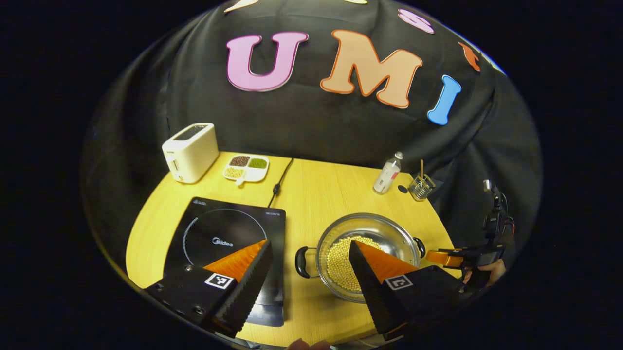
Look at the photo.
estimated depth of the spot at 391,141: 576 mm.
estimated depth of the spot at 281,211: 368 mm.
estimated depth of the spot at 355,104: 470 mm.
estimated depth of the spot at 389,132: 547 mm.
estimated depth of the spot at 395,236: 333 mm.
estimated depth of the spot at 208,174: 468 mm.
